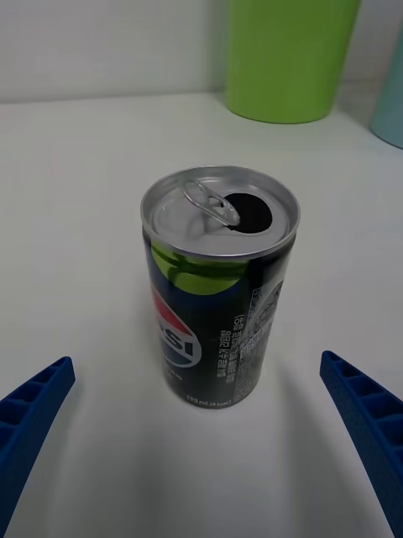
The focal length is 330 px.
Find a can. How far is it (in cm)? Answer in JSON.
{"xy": [217, 261], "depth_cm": 9.3}
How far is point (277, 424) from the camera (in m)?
0.16
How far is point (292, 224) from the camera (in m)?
0.11
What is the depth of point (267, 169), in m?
0.34
